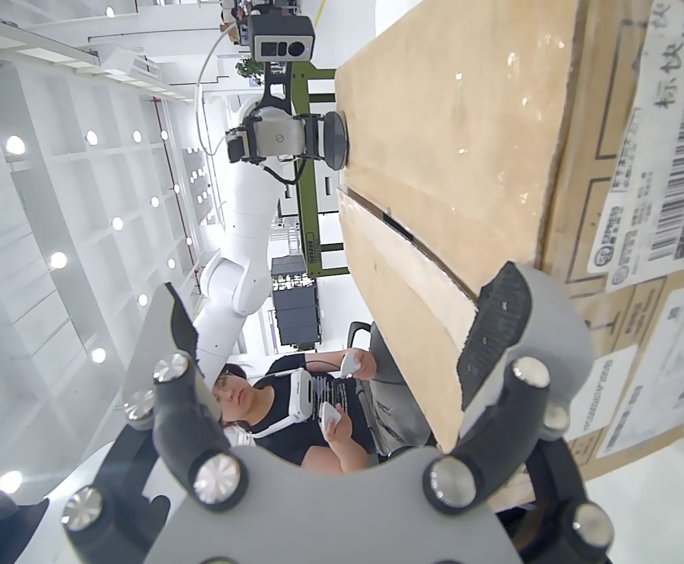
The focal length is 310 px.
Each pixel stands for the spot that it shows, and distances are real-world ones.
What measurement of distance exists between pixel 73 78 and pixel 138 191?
1971mm

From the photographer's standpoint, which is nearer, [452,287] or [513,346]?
[513,346]

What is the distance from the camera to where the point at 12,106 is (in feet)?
11.514

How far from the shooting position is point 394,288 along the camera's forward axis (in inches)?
9.03

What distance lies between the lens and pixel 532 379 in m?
0.067

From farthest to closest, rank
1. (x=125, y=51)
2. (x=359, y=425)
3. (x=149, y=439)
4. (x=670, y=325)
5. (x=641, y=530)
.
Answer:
(x=125, y=51)
(x=359, y=425)
(x=641, y=530)
(x=670, y=325)
(x=149, y=439)

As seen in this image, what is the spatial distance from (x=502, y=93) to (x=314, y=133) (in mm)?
284

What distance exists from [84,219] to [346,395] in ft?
17.651

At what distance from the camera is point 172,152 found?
251.85 inches

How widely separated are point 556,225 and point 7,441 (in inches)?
216.57

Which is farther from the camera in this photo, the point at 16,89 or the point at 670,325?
the point at 16,89

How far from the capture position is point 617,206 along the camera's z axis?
0.079 metres

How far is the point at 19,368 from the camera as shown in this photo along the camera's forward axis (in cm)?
378.1

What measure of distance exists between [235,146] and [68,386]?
5.565 m

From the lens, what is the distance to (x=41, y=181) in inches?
154.72

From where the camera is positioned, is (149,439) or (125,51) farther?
(125,51)

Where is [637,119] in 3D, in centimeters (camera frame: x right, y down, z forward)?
(7.3, -4.0, 6.8)

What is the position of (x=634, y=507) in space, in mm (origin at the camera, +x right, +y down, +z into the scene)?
(238, 184, 229)

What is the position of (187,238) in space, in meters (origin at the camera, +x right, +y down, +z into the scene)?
(-3.507, -0.964, 6.850)

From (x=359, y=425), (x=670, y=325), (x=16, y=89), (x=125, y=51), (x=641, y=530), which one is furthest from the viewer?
(x=125, y=51)

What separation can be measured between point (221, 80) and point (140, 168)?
229.2 centimetres

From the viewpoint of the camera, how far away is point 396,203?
0.200 metres

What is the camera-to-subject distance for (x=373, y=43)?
0.188m
